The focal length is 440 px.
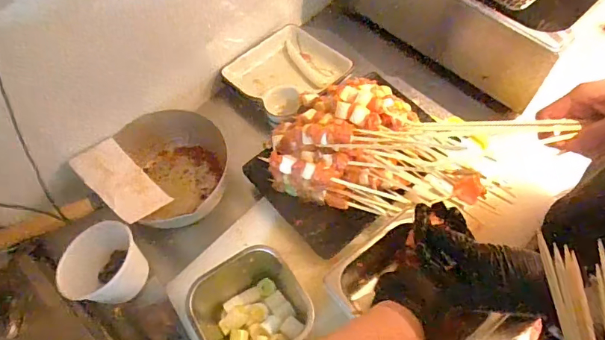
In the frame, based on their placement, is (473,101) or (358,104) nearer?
(358,104)

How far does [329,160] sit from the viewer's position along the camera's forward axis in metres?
0.641

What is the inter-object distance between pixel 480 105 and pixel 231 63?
46.5cm

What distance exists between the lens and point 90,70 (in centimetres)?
64.6

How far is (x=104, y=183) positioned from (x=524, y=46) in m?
0.676

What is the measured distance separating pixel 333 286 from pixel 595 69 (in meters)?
0.724

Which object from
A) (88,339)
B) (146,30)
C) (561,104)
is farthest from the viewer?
(146,30)

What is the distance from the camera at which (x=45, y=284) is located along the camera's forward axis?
663 mm

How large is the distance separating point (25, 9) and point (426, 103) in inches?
24.46

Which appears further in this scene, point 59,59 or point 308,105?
point 308,105

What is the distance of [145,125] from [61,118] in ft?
0.560

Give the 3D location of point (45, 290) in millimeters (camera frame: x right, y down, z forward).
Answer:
(-387, 181, 663)

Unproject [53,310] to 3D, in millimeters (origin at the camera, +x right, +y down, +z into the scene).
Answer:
(-380, 215, 673)

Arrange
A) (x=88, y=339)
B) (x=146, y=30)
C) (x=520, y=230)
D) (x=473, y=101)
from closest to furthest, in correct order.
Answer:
(x=88, y=339)
(x=520, y=230)
(x=146, y=30)
(x=473, y=101)

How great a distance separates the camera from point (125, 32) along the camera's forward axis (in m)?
0.683

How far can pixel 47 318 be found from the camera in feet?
2.189

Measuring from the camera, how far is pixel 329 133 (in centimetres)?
62.2

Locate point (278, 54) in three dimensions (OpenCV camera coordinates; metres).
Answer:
(-0.044, -0.218, 0.829)

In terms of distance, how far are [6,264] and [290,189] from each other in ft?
1.357

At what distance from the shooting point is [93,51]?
2.120ft

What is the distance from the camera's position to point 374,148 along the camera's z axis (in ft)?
2.128

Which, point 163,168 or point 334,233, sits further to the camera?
point 163,168

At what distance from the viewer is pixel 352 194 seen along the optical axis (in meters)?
0.656
